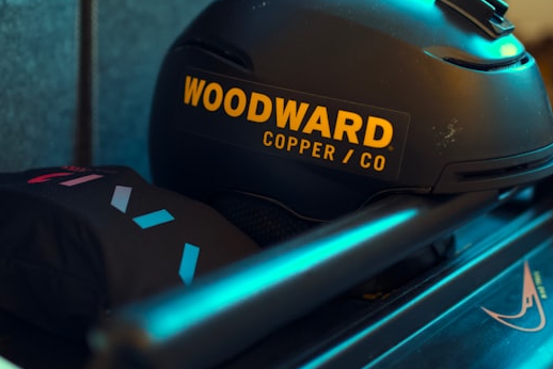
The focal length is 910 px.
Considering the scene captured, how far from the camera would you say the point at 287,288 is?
1.41 feet

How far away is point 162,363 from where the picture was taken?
1.17 ft

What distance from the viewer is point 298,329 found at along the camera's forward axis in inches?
22.4

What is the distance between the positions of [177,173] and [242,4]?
0.43 ft

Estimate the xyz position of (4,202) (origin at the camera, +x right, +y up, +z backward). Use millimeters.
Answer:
(-166, -11, -552)

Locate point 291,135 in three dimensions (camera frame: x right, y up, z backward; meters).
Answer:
(0.01, 0.03, -0.60)

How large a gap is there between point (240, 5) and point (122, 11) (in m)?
0.17

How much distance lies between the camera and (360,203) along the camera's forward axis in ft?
1.95

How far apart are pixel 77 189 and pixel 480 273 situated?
30 centimetres

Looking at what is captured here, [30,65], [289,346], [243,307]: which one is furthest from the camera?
[30,65]

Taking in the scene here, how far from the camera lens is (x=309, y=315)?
59cm

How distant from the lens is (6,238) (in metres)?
0.54

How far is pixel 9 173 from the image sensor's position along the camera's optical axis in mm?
616

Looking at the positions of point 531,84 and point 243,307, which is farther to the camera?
point 531,84

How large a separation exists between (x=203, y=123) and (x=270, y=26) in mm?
82

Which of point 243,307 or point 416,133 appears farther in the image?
point 416,133

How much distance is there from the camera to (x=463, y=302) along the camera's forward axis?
638 mm

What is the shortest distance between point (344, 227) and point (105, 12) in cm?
36

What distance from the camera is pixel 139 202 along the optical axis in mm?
566

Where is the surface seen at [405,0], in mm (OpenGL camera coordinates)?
(85, 122, -604)

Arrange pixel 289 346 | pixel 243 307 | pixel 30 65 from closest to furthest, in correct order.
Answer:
pixel 243 307 → pixel 289 346 → pixel 30 65

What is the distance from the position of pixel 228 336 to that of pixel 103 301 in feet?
0.45

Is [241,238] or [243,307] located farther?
[241,238]
